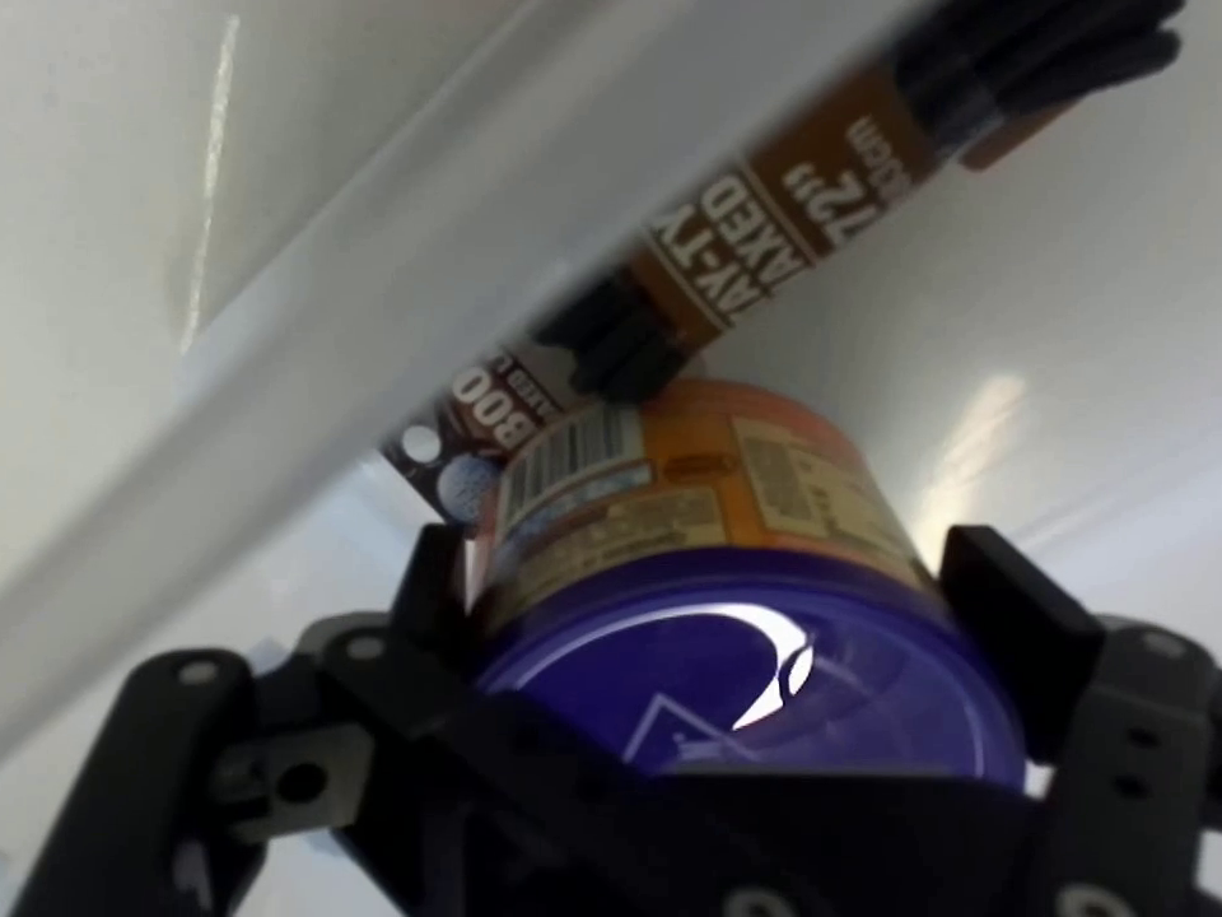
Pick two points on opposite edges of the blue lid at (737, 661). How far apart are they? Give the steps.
Actual size: about 6.6 cm
Endpoints: (495, 653), (985, 670)
Size in the image = sqrt((985 - 495)^2 + (670 - 653)^2) = 490 px
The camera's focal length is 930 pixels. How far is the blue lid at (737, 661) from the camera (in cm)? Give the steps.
Depth = focal length * actual size / size in the image = 930 * 6.6 / 490 = 12.5 cm
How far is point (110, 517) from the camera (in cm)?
23.1
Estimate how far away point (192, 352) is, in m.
0.21
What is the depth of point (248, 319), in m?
0.20
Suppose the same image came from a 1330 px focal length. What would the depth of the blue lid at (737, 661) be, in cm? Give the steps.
Depth = focal length * actual size / size in the image = 1330 * 6.6 / 490 = 17.9 cm
